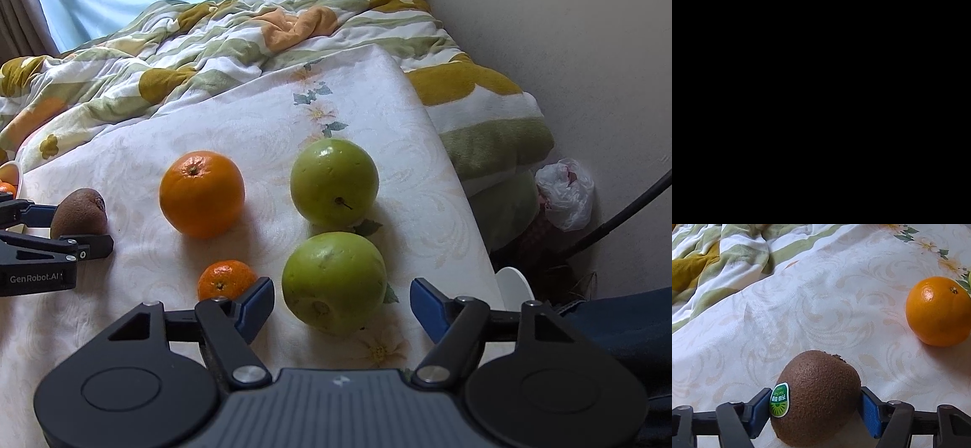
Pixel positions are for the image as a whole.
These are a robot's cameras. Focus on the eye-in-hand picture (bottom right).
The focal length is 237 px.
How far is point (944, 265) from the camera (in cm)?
22.6
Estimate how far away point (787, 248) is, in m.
0.548
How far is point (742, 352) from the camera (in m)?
0.187
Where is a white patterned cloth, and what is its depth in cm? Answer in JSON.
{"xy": [815, 295], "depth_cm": 21.3}
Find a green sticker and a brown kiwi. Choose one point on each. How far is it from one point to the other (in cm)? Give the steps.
Green sticker: at (780, 400), depth ≈ 13.0 cm
Brown kiwi: at (816, 398), depth ≈ 12.6 cm
Difference in the image plane ≈ 2.1 cm
Depth difference = 13.0 - 12.6 = 0.4 cm
Distance = sqrt(difference in the image plane^2 + depth difference^2) = sqrt(2.1^2 + 0.4^2) = 2.1 cm
